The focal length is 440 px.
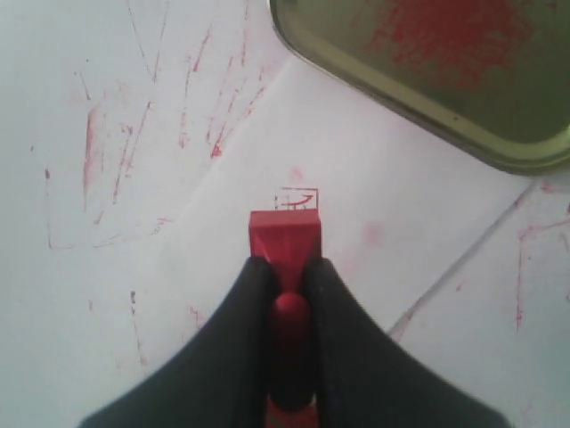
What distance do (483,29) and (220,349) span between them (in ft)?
0.490

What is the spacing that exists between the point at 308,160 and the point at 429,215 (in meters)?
0.055

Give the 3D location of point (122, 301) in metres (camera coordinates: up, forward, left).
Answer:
(-0.055, 0.231, 0.084)

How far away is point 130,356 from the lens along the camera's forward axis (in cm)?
23.5

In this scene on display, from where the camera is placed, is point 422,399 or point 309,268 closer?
point 422,399

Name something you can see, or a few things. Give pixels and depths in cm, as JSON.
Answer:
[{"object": "red stamp", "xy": [283, 235], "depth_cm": 11.5}, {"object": "white paper", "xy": [383, 170], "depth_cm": 18.2}]

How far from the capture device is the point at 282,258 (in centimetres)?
11.4

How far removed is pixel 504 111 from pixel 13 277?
0.263 meters

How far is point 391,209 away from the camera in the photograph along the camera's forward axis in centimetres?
18.3

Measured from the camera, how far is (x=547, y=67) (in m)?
0.159

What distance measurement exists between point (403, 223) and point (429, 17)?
8.1cm

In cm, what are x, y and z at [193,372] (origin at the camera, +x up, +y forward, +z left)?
(-2.8, 7.0, 1.4)

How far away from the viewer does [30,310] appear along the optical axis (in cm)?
25.2

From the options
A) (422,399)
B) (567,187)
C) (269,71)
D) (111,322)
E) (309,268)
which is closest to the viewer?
(422,399)

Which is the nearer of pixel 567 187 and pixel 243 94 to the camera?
pixel 567 187

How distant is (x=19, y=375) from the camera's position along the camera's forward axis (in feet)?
0.870

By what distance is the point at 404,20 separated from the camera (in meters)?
0.171

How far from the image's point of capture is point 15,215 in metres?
0.244
